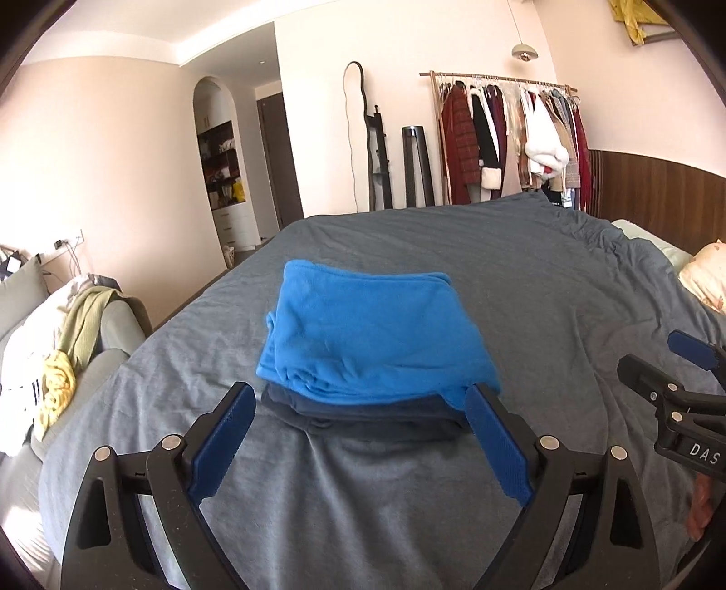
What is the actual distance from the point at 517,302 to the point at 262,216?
3.171 meters

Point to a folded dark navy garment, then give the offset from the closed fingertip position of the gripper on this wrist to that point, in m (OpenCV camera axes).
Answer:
[363, 415], offset (0.005, 0.088, 0.171)

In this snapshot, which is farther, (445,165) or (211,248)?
(211,248)

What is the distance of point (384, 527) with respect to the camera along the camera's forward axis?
203 millimetres

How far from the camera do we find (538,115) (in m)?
1.028

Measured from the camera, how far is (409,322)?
302 mm

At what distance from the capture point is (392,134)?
163.3 cm

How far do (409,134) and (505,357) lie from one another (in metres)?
1.638

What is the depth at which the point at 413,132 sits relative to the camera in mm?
1499

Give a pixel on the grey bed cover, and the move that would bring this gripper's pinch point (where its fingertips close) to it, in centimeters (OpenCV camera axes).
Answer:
[499, 253], offset (42.7, -19.9, 62.8)

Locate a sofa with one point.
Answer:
[121, 330]

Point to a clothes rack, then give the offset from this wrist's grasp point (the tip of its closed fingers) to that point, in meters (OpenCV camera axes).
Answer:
[513,135], offset (0.868, -1.002, 1.035)

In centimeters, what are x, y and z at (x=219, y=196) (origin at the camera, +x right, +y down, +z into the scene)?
(-175.8, -140.0, 298.5)

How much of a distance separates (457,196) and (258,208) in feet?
7.863

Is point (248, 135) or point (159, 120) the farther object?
point (248, 135)

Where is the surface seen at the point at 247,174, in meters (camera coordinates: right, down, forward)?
(-1.248, -1.504, 2.688)

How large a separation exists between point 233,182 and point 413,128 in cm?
232.3

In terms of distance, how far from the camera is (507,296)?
0.550 meters

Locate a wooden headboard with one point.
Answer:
(658, 199)

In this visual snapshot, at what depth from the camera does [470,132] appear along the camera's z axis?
3.994 ft

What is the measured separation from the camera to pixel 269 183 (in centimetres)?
305.1

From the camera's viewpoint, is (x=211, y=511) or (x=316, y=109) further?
(x=316, y=109)
